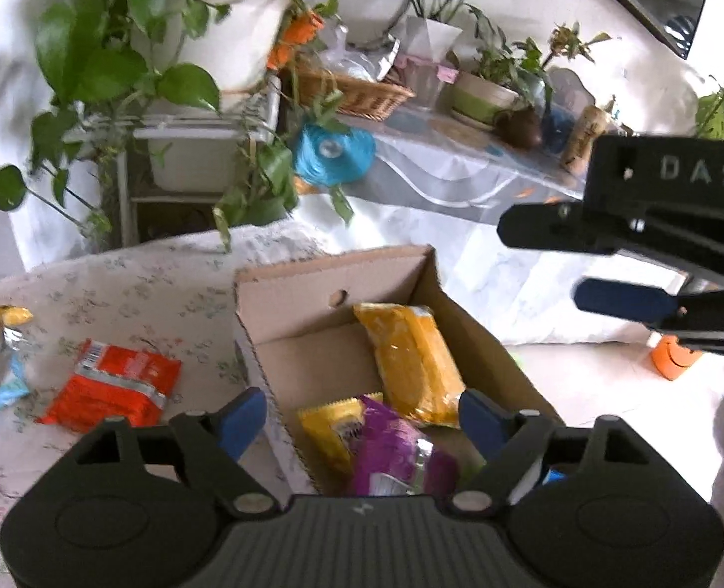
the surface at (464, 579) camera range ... 4 centimeters
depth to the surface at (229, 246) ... 40 centimeters
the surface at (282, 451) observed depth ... 22 centimeters
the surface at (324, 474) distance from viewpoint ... 24 centimeters
